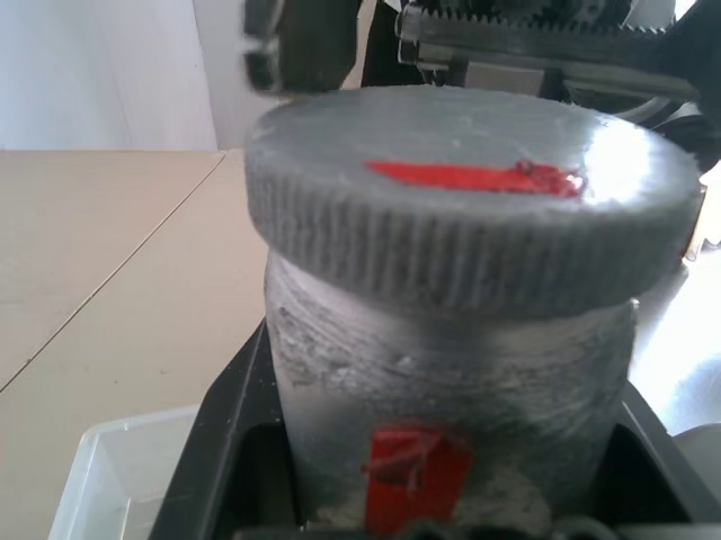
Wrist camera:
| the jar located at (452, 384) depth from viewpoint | 6 cm |
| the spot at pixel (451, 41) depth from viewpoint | 9 cm |
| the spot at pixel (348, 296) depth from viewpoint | 6 cm |
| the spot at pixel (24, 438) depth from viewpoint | 25 cm |
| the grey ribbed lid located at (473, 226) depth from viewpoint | 5 cm |
